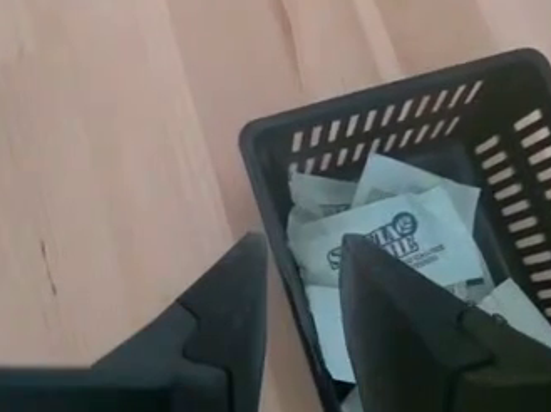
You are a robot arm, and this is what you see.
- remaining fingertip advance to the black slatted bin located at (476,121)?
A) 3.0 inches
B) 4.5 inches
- B
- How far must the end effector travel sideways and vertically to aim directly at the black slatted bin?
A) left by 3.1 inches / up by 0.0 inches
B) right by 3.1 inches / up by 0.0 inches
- B
